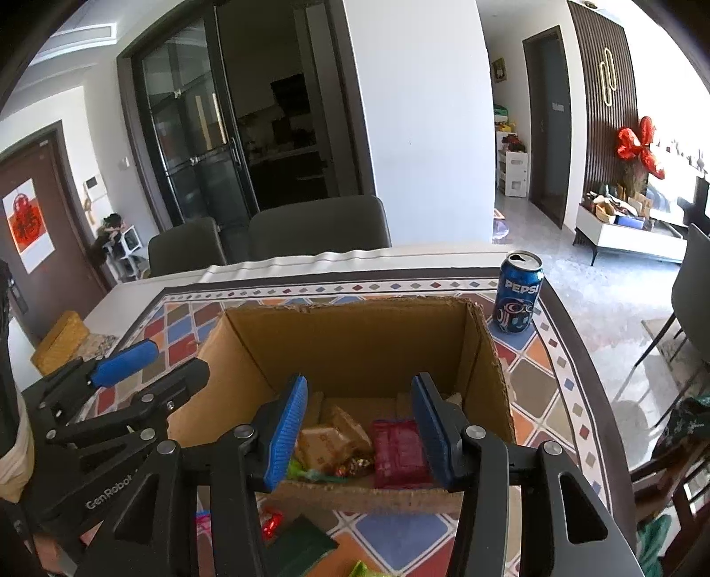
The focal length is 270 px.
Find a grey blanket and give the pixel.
grey blanket not found

please estimate depth for the surface at (x=264, y=112)
Measure in centimetres. Round it.
269

Distance from the dark red packet at (x=399, y=452) to the surface at (x=371, y=275)? Measure in centimetres. Round it.
36

The open cardboard box at (x=355, y=337) — depth? Measure in centimetres. Round it.
25

